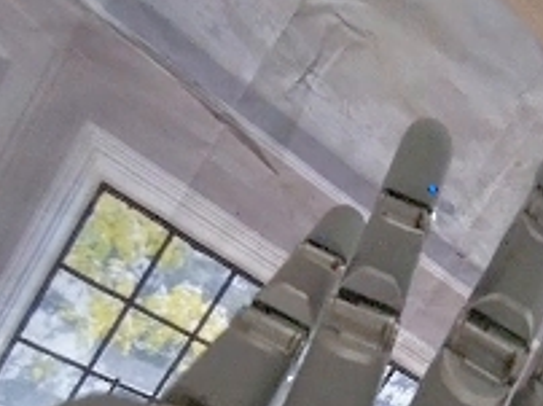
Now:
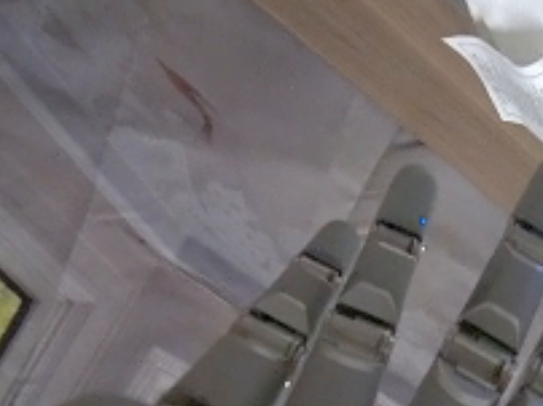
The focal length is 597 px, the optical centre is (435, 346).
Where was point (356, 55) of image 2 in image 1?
out of view
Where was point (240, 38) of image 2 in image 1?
out of view
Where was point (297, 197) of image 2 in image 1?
out of view
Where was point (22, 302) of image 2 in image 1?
out of view
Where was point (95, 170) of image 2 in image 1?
out of view
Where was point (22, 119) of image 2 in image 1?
out of view
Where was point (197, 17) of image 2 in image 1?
out of view
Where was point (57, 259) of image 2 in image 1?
out of view
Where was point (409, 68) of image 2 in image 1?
out of view
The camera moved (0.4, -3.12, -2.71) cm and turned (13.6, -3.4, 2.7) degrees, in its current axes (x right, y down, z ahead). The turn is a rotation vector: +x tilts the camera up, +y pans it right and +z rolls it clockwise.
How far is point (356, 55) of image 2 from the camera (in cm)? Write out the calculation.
In image 1: out of view, so can't triangulate
Depth ≈ 42.4 cm
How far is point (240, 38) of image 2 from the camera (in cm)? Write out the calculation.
In image 1: out of view, so can't triangulate
Depth ≈ 46.2 cm
